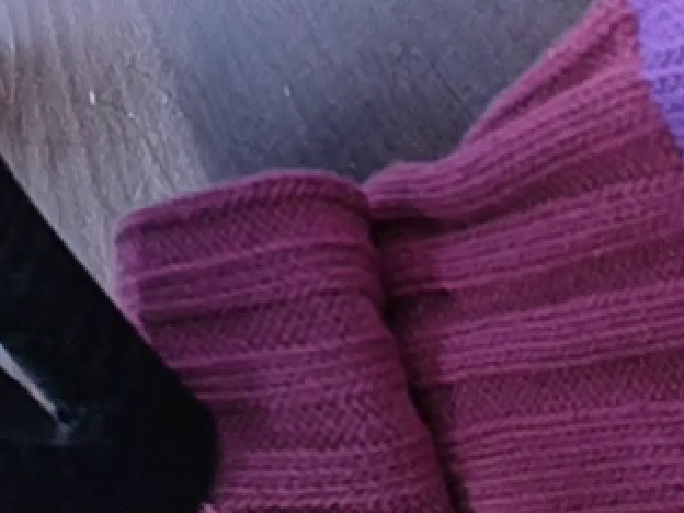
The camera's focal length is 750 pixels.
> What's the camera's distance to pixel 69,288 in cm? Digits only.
7.2
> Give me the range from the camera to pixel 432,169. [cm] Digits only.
8.3
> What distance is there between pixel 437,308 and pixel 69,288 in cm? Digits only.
4.1
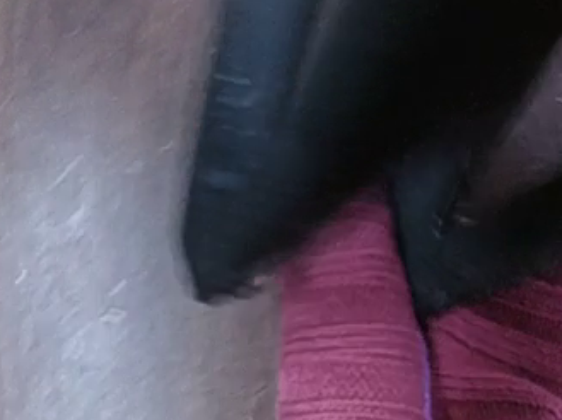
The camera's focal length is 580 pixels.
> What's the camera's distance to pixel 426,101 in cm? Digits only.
4.2
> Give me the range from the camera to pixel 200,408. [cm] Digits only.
10.6
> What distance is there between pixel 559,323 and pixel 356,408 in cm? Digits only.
5.3
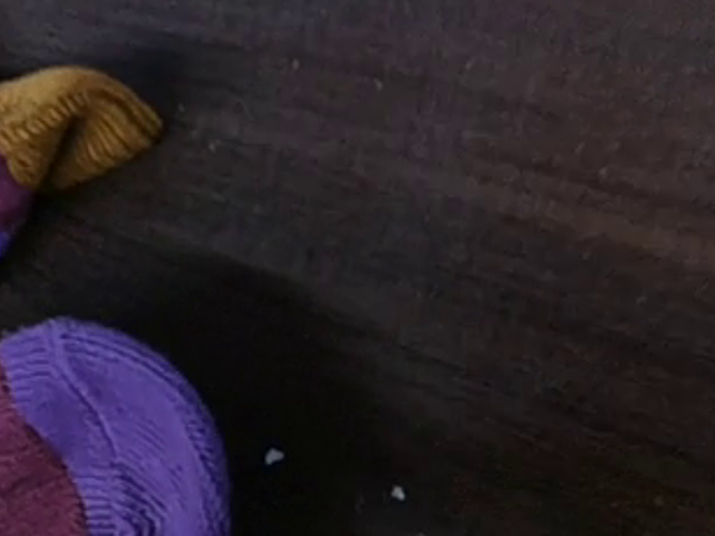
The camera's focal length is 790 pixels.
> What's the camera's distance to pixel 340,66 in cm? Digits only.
13.4
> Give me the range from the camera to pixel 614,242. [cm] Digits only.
11.6
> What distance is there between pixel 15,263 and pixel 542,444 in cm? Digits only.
10.6
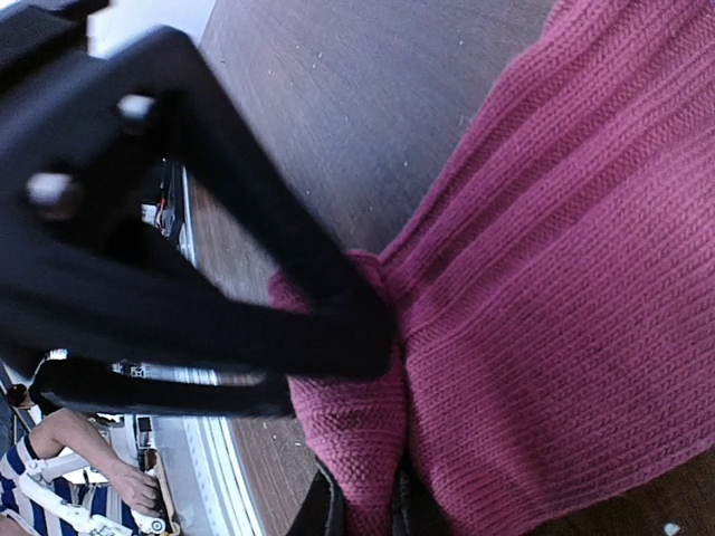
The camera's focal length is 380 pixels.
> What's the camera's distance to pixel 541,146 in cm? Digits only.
6.2
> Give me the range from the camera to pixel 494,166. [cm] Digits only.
7.0
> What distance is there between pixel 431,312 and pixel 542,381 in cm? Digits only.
2.9
